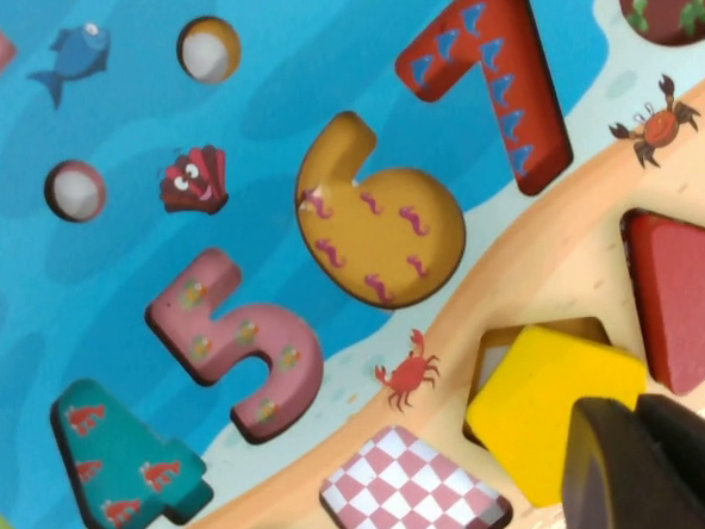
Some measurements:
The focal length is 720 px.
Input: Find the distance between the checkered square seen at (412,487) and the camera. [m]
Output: 0.15 m
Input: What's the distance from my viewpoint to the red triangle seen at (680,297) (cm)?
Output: 14 cm
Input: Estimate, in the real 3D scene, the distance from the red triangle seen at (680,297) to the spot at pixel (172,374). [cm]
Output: 10 cm
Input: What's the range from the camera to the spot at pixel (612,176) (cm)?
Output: 14 cm
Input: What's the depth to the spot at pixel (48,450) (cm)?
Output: 15 cm
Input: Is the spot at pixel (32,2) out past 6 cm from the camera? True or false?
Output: true
